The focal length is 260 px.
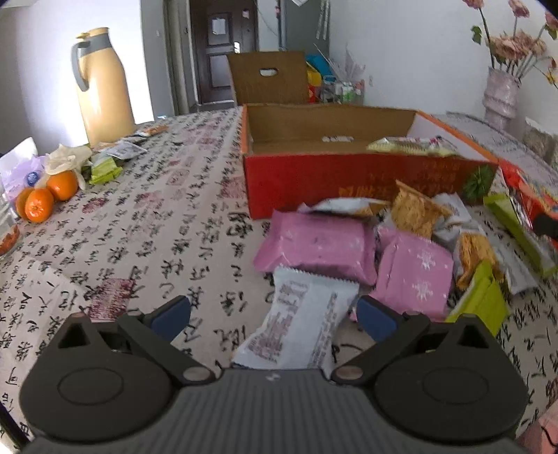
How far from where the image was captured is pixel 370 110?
15.94 inches

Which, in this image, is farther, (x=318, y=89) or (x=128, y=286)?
(x=318, y=89)

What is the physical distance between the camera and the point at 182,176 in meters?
0.347

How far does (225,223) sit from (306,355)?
0.164m

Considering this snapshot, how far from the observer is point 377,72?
1.542 m

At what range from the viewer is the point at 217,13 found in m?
3.207

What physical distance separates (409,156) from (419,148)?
0.091 meters

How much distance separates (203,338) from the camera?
16.3 cm

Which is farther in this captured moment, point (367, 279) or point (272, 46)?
point (272, 46)

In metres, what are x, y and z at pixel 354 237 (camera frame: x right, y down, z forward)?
(0.065, 0.003, 0.206)

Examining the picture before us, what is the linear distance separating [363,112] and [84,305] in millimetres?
483

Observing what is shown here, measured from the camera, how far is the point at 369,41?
59.77 inches

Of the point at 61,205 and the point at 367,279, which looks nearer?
the point at 367,279

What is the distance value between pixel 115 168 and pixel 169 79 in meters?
3.311

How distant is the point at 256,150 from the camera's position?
404mm

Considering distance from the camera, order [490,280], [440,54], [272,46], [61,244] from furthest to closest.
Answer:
[272,46] > [440,54] > [61,244] > [490,280]

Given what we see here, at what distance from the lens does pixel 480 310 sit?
0.136 m

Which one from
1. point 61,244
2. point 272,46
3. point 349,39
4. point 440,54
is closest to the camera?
point 61,244

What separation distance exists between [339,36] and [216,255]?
2840 millimetres

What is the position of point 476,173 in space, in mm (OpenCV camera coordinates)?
(247, -74, 241)

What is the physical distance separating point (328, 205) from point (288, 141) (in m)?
0.261

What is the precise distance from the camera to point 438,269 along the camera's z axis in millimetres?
174

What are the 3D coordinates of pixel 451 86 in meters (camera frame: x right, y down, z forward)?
(0.831, -0.687, 0.864)
